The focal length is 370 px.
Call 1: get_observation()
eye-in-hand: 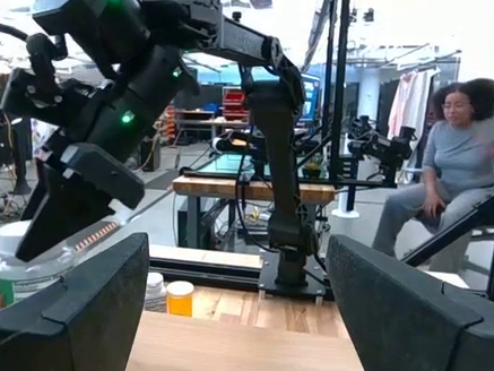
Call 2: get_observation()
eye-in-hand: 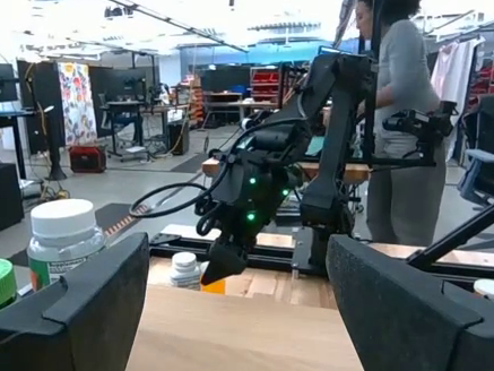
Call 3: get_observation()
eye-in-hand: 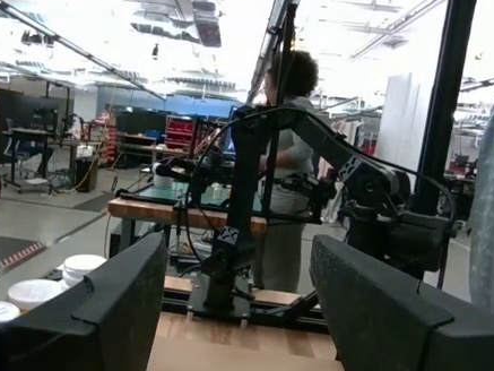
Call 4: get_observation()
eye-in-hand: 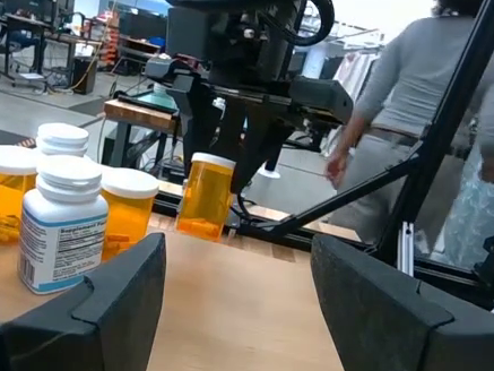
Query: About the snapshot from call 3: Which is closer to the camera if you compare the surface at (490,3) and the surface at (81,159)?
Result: The surface at (490,3)
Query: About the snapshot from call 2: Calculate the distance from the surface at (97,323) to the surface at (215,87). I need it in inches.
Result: About 212.9 inches
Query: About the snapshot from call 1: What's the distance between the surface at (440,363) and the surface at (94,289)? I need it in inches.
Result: About 2.5 inches
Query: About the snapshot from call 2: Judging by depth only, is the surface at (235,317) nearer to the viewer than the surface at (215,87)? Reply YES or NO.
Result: YES
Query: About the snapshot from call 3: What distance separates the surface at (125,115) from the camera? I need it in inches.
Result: About 209.9 inches
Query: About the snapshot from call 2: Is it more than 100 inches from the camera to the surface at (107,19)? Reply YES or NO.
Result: YES
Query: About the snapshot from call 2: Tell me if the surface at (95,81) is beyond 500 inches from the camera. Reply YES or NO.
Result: NO
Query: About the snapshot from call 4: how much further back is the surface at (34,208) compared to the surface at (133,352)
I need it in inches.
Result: About 5.5 inches
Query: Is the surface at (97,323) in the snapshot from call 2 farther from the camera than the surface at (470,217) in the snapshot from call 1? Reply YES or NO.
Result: NO
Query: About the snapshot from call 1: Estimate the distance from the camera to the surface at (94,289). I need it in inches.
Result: About 2.6 inches
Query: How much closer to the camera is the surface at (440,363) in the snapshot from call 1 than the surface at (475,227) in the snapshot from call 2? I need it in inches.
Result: 22.6 inches
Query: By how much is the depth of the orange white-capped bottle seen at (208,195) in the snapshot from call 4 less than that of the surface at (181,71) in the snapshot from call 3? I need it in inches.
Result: 193.0 inches
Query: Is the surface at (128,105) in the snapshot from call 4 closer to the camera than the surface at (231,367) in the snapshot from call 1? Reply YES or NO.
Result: NO
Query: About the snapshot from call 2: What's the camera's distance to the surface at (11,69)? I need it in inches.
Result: About 139.8 inches
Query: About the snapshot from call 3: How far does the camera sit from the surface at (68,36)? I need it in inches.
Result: About 193.5 inches
